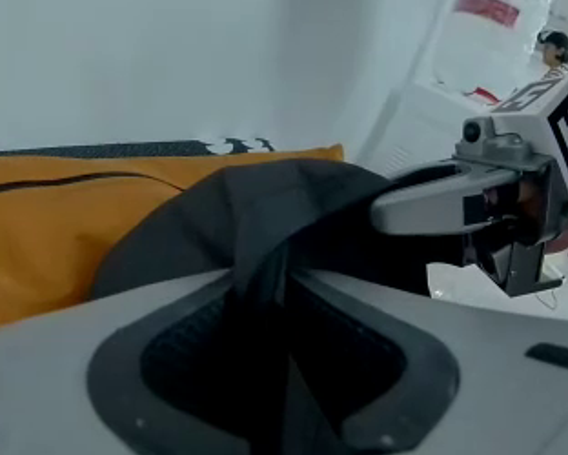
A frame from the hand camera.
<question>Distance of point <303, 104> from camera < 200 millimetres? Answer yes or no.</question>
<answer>No.</answer>
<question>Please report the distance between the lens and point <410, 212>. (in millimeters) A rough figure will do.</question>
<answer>167 millimetres.</answer>
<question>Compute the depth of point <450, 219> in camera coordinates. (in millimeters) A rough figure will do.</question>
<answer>165 millimetres.</answer>
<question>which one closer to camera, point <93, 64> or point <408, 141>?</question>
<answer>Point <93, 64>.</answer>
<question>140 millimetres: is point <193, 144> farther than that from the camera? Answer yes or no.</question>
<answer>Yes.</answer>
